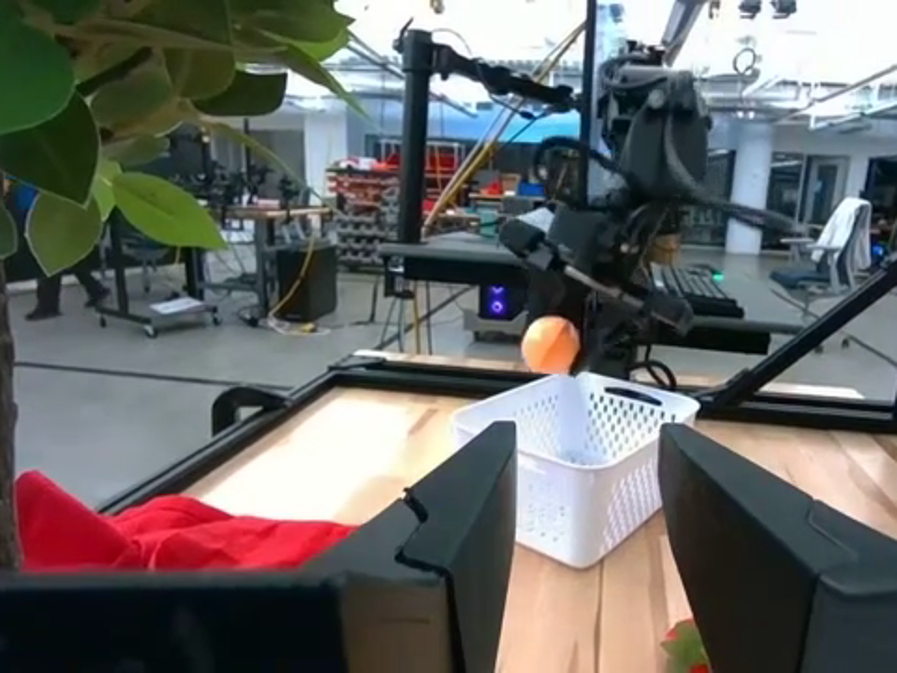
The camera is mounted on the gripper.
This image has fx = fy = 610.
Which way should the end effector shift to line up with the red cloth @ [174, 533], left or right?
For the red cloth @ [174, 533], it's left.

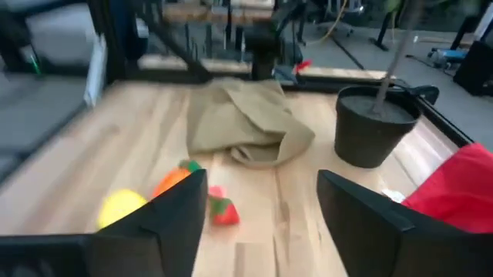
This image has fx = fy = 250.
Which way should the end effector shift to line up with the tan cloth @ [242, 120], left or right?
For the tan cloth @ [242, 120], it's left.

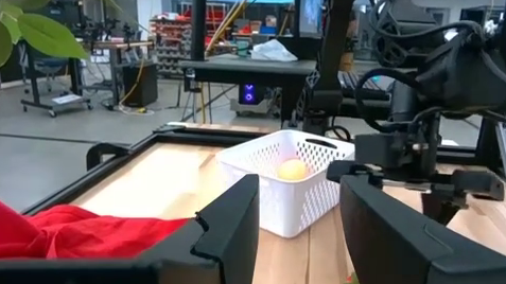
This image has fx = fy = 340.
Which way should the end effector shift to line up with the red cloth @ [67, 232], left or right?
For the red cloth @ [67, 232], it's left.

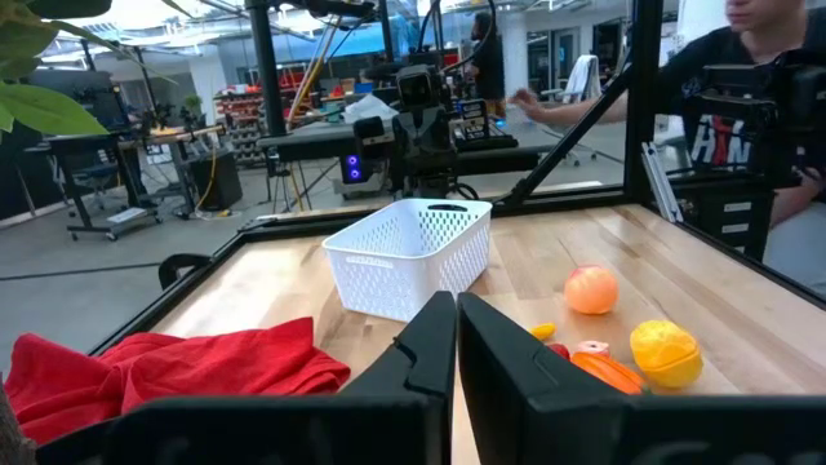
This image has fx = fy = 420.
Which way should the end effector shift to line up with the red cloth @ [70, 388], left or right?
For the red cloth @ [70, 388], it's left.

